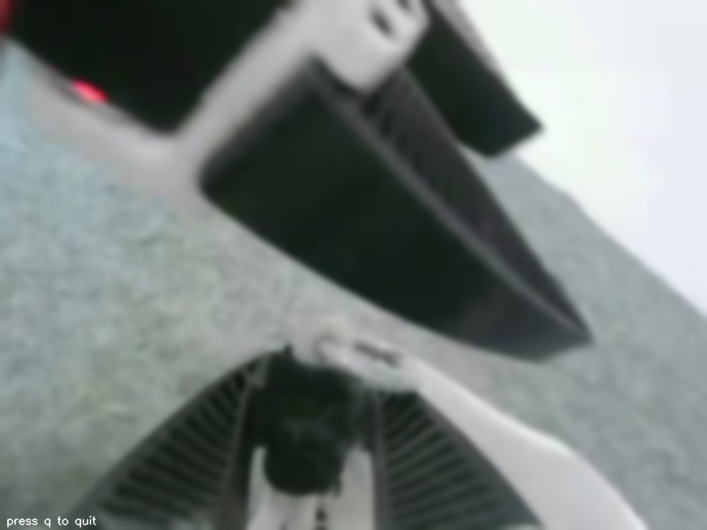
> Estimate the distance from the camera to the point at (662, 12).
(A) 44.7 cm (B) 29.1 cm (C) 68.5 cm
(A) 44.7 cm
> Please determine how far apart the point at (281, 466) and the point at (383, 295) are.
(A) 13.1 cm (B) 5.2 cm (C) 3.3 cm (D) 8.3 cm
(B) 5.2 cm
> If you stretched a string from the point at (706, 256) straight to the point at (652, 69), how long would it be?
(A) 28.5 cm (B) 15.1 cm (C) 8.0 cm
(B) 15.1 cm
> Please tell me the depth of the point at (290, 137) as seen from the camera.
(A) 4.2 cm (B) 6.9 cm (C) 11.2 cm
(B) 6.9 cm
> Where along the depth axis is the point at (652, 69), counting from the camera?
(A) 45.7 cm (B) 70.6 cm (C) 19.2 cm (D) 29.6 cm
(A) 45.7 cm
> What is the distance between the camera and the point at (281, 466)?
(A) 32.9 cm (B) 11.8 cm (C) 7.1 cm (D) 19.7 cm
(B) 11.8 cm
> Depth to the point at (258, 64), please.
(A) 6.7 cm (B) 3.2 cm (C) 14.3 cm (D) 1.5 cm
(A) 6.7 cm
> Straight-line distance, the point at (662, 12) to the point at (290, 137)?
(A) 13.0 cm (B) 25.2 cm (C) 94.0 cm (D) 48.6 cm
(D) 48.6 cm
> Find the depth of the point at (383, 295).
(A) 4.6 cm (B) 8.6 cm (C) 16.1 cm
(B) 8.6 cm
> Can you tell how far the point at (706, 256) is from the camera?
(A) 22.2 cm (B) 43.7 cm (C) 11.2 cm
(B) 43.7 cm
